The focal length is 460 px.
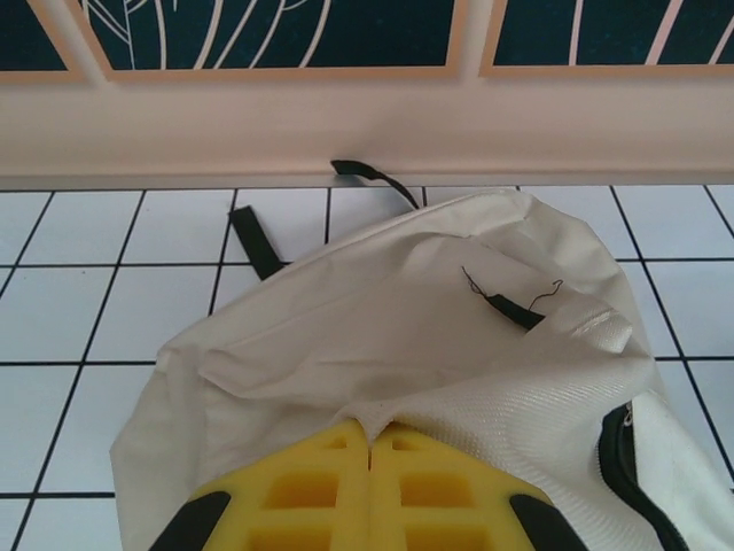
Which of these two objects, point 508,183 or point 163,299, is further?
point 508,183

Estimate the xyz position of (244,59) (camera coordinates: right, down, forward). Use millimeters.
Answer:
(-109, -198, 408)

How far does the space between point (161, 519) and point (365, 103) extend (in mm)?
387

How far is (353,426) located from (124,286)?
0.40 metres

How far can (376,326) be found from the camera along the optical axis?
0.35m

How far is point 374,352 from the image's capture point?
0.34 m

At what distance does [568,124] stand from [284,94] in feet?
0.95

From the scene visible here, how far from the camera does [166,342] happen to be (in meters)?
0.39

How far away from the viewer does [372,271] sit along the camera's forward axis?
0.39m

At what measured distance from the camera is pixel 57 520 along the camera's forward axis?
1.021ft

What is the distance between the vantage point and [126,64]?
411 mm

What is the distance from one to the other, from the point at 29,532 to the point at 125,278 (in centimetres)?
20.8

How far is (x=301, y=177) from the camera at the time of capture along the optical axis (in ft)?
1.63

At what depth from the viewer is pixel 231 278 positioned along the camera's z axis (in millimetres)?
421

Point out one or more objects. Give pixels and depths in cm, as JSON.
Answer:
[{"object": "bag", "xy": [436, 333], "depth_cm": 34.8}]

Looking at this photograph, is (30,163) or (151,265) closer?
(151,265)

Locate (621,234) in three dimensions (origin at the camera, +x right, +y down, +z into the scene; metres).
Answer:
(0.252, -0.043, 0.443)

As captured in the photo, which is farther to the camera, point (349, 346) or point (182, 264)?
point (182, 264)
